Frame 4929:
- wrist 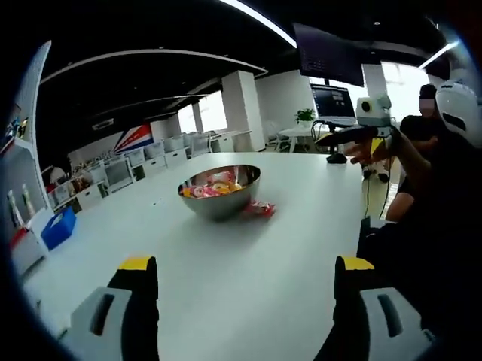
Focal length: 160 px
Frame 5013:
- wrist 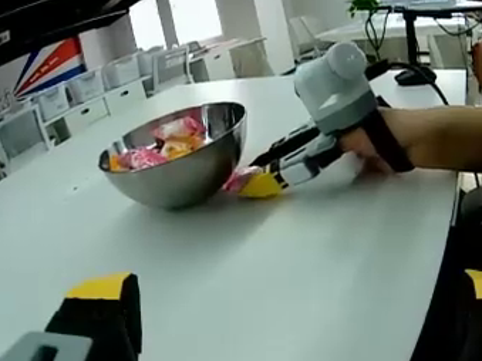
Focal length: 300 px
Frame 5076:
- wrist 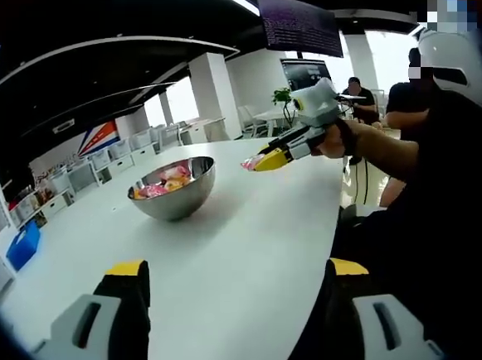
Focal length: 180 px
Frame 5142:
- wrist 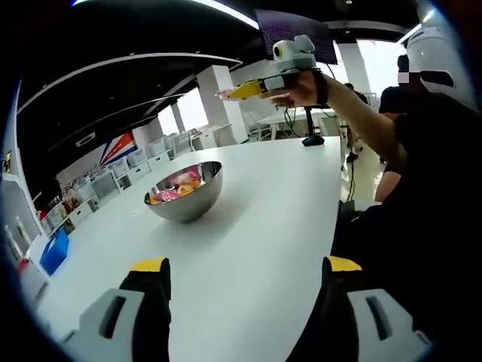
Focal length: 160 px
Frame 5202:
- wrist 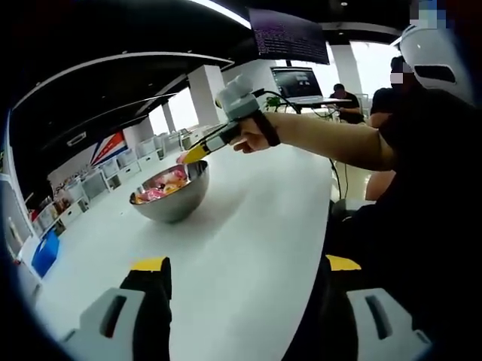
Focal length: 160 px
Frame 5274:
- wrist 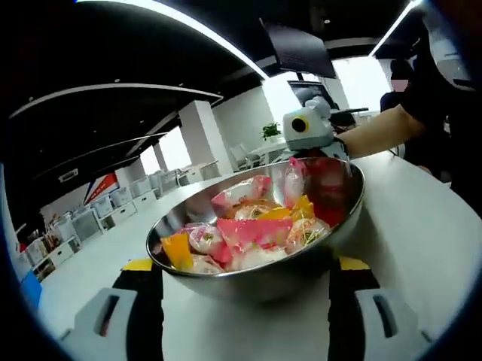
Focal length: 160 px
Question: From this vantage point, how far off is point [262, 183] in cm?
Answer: 16.9 cm

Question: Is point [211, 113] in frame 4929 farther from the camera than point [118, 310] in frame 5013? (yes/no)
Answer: yes

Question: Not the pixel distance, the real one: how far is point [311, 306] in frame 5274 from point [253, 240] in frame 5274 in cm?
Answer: 8.0 cm

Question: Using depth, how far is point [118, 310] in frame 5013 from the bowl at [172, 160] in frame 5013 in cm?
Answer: 20.8 cm

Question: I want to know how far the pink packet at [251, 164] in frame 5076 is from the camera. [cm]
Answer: 29.9 cm

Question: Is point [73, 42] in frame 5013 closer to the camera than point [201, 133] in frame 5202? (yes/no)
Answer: no

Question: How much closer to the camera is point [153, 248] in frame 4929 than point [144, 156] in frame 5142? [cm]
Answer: 182.5 cm

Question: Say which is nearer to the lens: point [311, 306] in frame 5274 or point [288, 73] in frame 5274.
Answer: point [311, 306] in frame 5274

